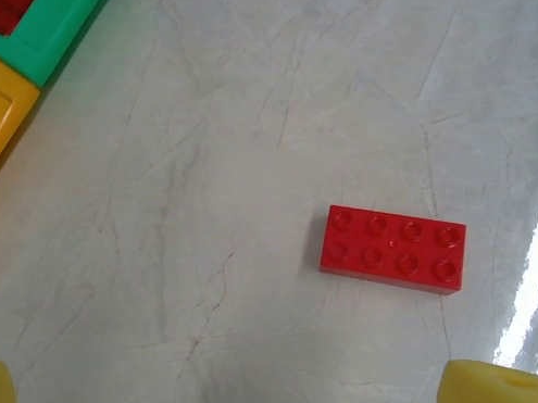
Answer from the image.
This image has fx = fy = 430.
Q1. Does the red lego at pixel <405, 251> have a width larger than 5.4cm? Reply YES or NO.
A1. NO

Q2. Along its longest axis, how long is the red lego at pixel <405, 251> (centimetres)? Roughly is fine.
A2. roughly 6cm

